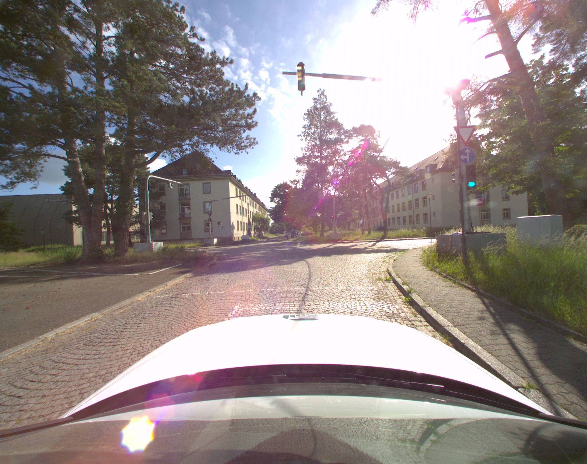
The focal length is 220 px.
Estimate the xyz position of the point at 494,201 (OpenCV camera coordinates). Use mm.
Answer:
(37571, -5426, 41819)

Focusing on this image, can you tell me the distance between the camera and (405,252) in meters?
13.0

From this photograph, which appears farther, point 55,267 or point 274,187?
point 274,187

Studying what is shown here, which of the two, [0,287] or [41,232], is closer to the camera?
[0,287]

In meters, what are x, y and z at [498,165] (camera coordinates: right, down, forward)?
(16.08, -5.12, 17.60)

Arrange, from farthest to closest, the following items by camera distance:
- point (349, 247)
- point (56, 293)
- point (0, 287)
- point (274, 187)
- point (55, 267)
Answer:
point (274, 187) → point (349, 247) → point (55, 267) → point (0, 287) → point (56, 293)

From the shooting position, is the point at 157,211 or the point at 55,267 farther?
the point at 157,211

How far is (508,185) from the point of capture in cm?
2062

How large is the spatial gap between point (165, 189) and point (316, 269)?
4156cm

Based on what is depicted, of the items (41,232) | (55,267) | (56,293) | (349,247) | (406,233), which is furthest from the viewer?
(41,232)

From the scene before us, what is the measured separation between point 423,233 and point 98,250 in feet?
107

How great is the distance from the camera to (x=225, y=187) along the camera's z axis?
40590 mm

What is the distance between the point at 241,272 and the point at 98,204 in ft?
35.1

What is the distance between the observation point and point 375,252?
46.0ft

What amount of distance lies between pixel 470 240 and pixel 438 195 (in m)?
42.4

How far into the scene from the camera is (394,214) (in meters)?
61.7

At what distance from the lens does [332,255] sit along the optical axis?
12.9 metres

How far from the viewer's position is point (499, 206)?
1648 inches

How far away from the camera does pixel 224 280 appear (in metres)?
7.19

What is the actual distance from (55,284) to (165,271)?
10.7 ft

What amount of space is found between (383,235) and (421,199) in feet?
87.2

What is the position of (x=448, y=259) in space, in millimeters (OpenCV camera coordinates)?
(4848, 904, 7078)

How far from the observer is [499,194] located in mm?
41829
